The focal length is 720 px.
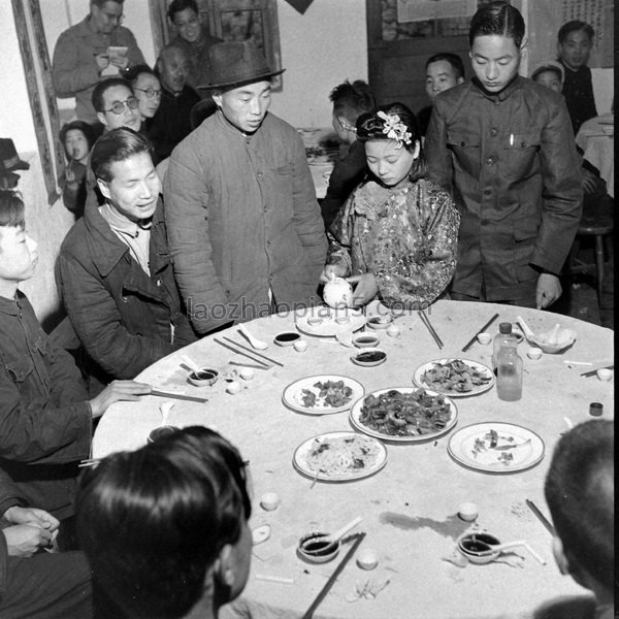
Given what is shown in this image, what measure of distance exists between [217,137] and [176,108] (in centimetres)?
267

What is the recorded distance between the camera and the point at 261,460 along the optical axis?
1.88 metres

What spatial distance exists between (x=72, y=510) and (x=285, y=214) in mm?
1483

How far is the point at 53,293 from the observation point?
4.27m

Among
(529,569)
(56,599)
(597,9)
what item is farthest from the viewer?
(597,9)

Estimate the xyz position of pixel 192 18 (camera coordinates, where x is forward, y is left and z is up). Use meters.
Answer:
(6.00, 0.98, 2.43)

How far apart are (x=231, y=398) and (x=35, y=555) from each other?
688 millimetres

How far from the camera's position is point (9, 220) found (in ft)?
7.93

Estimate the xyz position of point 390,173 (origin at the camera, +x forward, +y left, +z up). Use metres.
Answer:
(2.77, -0.31, 0.52)

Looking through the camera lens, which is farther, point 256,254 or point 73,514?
point 256,254

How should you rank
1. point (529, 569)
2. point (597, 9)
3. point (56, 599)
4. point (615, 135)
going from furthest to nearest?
point (597, 9) > point (56, 599) > point (529, 569) > point (615, 135)

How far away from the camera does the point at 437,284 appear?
2.83 m

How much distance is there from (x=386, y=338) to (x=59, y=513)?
1.24 meters

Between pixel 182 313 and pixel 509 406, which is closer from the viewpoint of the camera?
pixel 509 406

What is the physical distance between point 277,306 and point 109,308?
758 millimetres

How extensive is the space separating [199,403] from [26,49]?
9.31 ft

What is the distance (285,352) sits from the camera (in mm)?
2525

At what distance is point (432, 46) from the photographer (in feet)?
22.1

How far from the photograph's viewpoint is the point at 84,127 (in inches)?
201

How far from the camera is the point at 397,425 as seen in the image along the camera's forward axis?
1951 mm

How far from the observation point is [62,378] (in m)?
2.55

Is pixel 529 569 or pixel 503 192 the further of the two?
pixel 503 192

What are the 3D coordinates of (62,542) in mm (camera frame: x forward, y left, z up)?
(2395, 822, -774)
